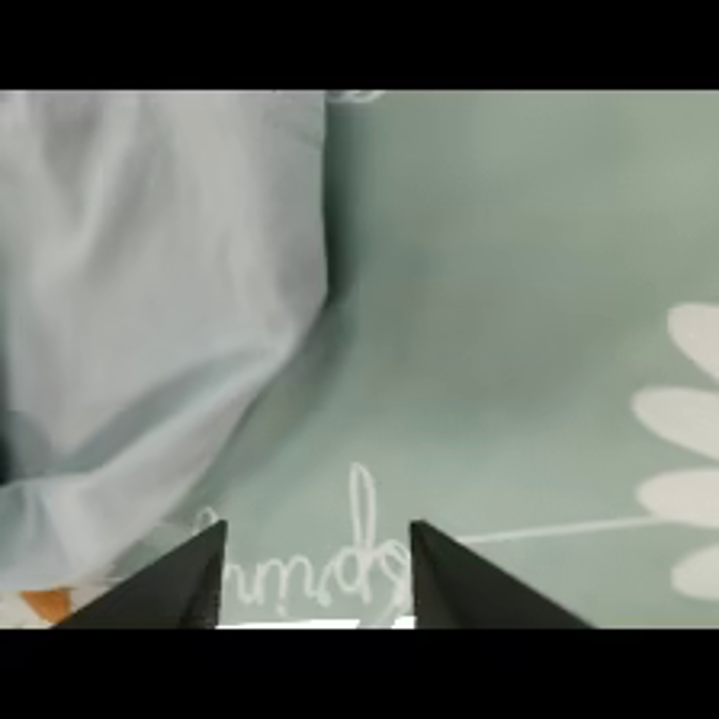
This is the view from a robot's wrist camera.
[request] Check whether the distance from the camera to pixel [406, 373] exceeds 50 cm.
[reply] No
[request] Tell me if pixel [258, 139] is beyond 34 cm from the camera.
[reply] No
[request] I need to know which of pixel [235, 537] and pixel [540, 348] is farther from the camera.
[reply] Pixel [235, 537]
[request] Tell me how far it is between pixel [406, 373] and pixel [184, 579].
[reply] 8.1 cm
[request] How far off is pixel [113, 248] from whoever took this picture?
[reply] 22.9 cm
[request] farther from camera: pixel [621, 540] than pixel [184, 579]?
[reply] Yes
[request] Could you work out the distance between pixel [258, 139] and pixel [235, 537]?
[reply] 13.4 cm
